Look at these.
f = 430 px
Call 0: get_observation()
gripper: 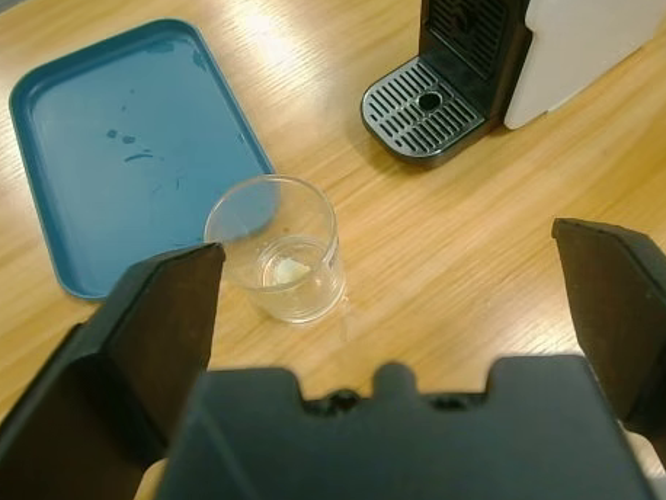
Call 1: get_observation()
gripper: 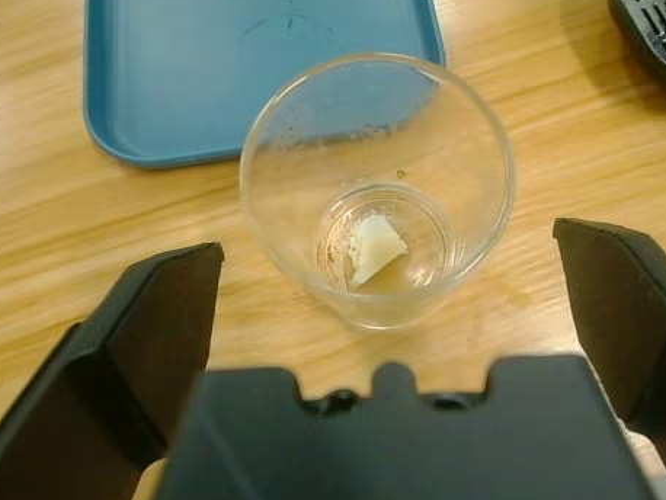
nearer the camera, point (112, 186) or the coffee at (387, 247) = coffee at (387, 247)
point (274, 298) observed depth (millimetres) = 193
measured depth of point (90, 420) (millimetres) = 77
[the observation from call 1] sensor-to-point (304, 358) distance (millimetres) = 184
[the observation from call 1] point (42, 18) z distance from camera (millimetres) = 253
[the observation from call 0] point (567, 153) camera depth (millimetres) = 338
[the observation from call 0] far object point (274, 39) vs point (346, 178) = point (274, 39)
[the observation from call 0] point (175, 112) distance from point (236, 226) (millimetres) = 162
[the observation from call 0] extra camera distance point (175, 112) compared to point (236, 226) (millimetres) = 106
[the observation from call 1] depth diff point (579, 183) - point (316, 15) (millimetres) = -42
